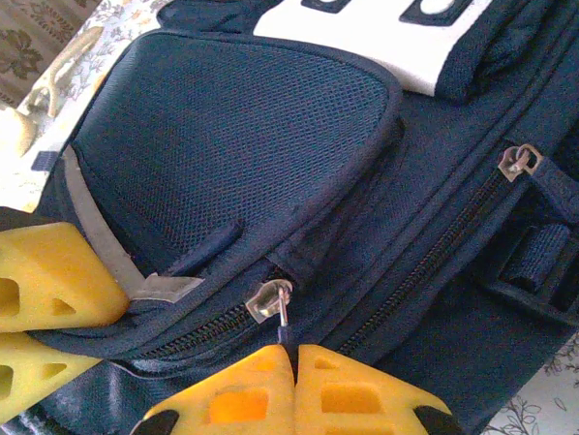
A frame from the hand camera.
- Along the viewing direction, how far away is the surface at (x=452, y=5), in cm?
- Around 15.5 centimeters.
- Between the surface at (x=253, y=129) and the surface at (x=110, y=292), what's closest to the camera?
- The surface at (x=110, y=292), I think.
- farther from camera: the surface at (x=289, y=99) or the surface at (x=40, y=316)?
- Probably the surface at (x=289, y=99).
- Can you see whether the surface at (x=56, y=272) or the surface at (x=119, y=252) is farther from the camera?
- The surface at (x=119, y=252) is further away.
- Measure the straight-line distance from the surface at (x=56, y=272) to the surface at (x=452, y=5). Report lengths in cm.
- They're about 17.4 centimeters apart.
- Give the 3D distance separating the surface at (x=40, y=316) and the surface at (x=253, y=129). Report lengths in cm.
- They're about 9.3 centimeters apart.
